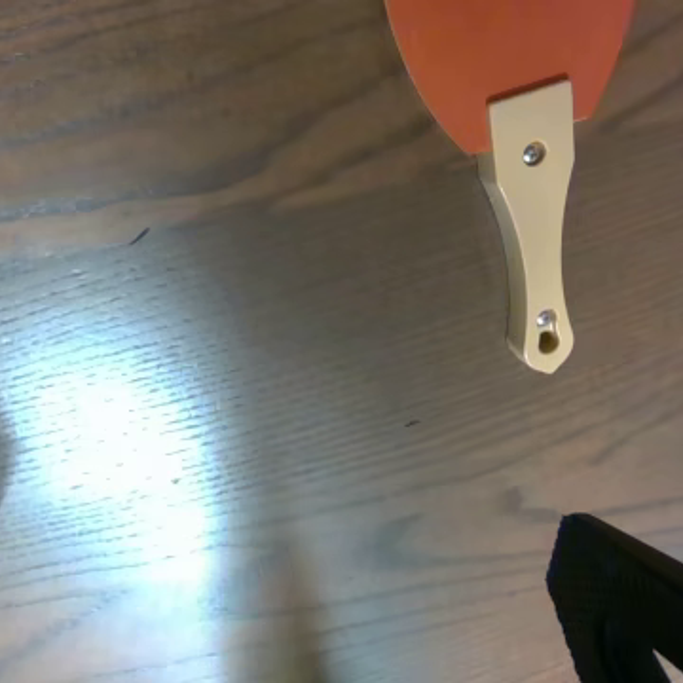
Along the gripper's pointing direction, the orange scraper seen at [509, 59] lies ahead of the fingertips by 18.1 centimeters.
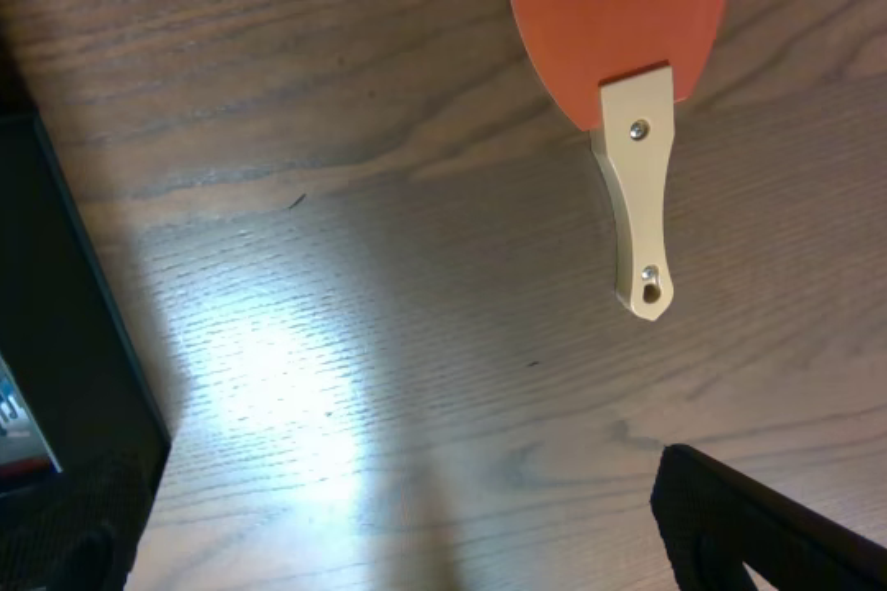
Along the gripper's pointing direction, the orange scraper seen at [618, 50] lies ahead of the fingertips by 18.2 centimeters.
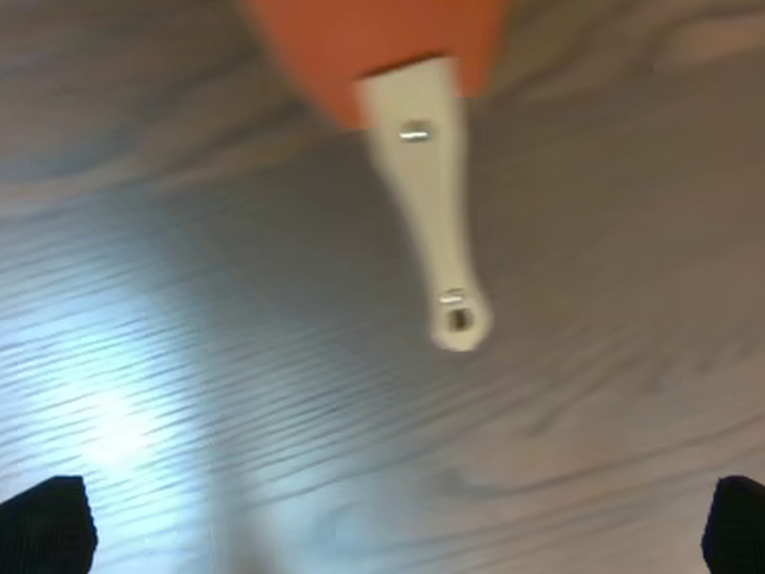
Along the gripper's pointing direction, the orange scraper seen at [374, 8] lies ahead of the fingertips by 17.7 centimeters.
